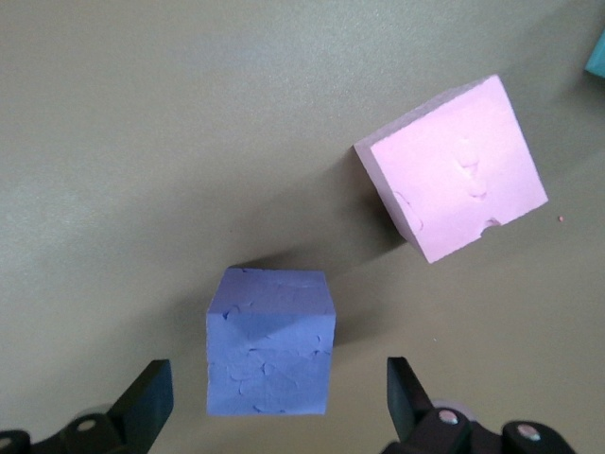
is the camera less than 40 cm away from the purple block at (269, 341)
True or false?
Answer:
True
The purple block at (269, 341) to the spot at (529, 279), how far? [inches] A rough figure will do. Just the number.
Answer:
7
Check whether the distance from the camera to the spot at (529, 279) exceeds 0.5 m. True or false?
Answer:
False
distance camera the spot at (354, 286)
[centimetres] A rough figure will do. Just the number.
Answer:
23
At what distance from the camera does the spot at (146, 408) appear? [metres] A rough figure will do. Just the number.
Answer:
0.12
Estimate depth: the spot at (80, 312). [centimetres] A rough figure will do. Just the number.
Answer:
23
